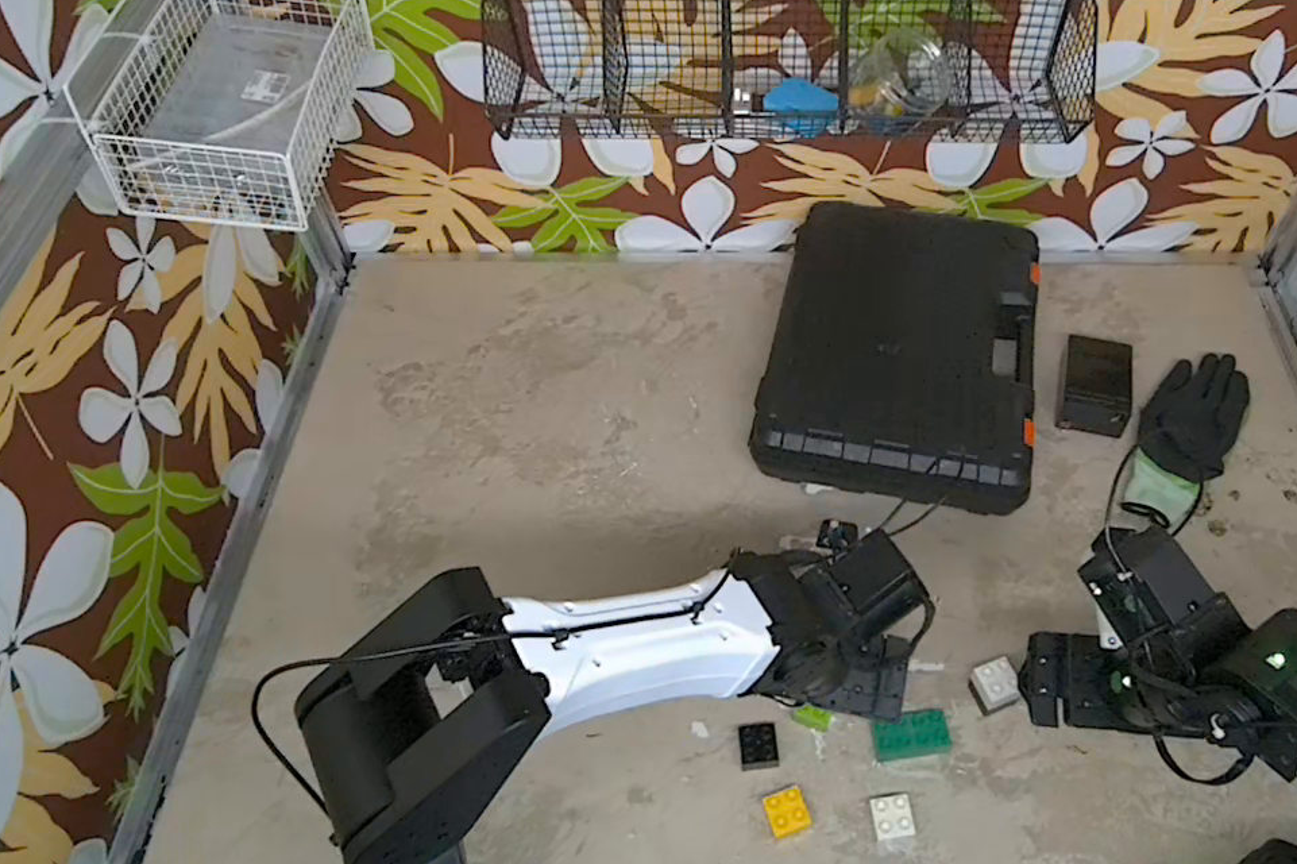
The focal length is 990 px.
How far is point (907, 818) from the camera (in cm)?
80.7
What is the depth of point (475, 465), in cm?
103.9
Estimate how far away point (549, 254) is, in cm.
126.0
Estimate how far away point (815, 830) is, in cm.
81.5
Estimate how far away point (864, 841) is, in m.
0.81
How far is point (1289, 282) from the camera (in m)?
1.26
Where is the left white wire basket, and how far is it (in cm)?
(227, 88), 86.9 cm
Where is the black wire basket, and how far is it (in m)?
(732, 31), 0.988 m
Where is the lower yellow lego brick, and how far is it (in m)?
(787, 810), 0.812 m
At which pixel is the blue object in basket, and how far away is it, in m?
(802, 107), 0.955 m
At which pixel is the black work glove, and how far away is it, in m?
(1187, 427), 1.055 m
